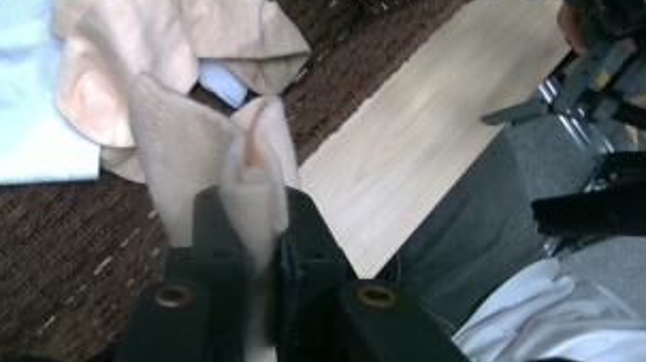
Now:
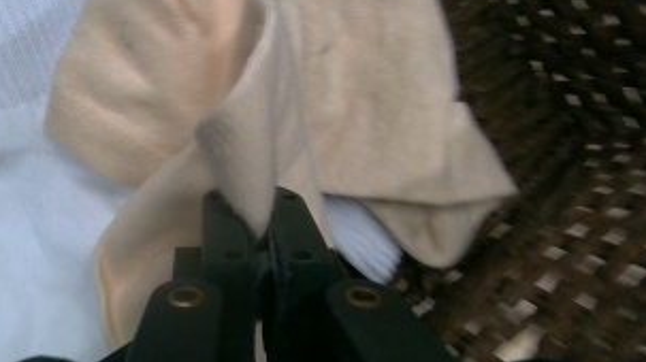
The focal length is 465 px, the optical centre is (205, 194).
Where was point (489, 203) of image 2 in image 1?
[294, 57]
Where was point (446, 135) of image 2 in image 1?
[261, 20]
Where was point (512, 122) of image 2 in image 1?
[323, 12]
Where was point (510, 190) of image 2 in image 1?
[304, 49]
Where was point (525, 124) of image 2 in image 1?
[332, 13]
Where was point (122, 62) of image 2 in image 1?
out of view
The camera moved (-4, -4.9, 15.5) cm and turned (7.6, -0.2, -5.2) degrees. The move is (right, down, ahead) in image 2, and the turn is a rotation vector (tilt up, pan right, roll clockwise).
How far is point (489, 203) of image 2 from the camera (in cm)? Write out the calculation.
In image 1: (294, 57)
Lens distortion: small
Corrected for the turn = (294, 57) rotated by (-7.6, 0.2, 5.2) degrees = (302, 130)
Parallax in x = 302 - 489 = -187 px
Pixels from centre = 302 - 205 = 97 px
Depth = (focal length * move right - pixels from centre * move ahead) / parallax = (465 * (-4) - 97 * 15.5) / (-187) = (-1860 - 1503.5) / (-187) = -3363.5 / (-187) = 18.0 cm
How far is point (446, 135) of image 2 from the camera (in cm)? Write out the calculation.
In image 1: (261, 20)
Lens distortion: small
Corrected for the turn = (261, 20) rotated by (-7.6, 0.2, 5.2) degrees = (273, 93)
Parallax in x = 273 - 446 = -173 px
Pixels from centre = 273 - 205 = 68 px
Depth = (focal length * move right - pixels from centre * move ahead) / parallax = (465 * (-4) - 68 * 15.5) / (-173) = (-1860 - 1054) / (-173) = -2914 / (-173) = 16.8 cm
